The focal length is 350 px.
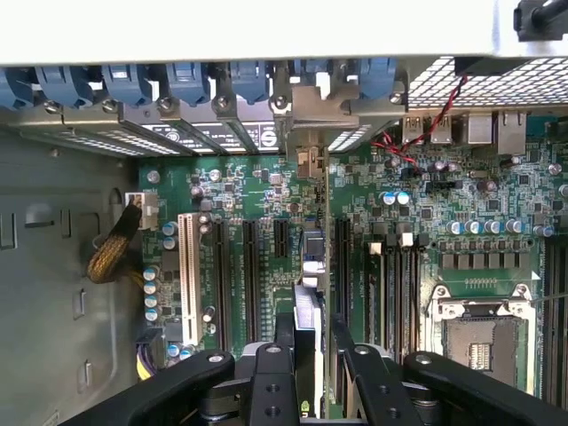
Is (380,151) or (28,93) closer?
(28,93)

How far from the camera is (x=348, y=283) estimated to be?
235 mm

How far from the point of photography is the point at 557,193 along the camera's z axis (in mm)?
234

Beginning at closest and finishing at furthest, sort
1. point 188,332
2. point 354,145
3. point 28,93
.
point 28,93, point 354,145, point 188,332

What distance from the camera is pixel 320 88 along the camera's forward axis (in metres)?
0.123

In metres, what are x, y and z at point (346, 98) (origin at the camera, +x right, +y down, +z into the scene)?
(0.022, -0.042, 0.123)

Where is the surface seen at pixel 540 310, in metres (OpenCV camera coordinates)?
(0.178, 0.064, 0.239)

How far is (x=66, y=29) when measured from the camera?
8.0 centimetres

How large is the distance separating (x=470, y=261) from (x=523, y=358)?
0.081 meters

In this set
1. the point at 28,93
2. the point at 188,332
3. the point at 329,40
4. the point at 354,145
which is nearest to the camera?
the point at 329,40

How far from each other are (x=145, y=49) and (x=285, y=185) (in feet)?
0.517

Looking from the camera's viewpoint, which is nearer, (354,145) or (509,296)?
(354,145)

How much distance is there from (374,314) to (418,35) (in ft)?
0.635

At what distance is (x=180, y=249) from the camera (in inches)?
8.80

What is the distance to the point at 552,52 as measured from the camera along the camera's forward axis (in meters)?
0.083

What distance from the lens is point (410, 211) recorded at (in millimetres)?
234

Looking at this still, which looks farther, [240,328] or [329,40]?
[240,328]

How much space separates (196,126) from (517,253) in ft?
0.724

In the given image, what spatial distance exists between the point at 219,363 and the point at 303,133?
0.285ft

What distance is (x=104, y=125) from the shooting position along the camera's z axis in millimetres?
128

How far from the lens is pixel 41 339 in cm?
15.1

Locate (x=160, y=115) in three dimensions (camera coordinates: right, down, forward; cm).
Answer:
(-4.5, -3.7, 12.7)

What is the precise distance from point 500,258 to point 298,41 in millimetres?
219
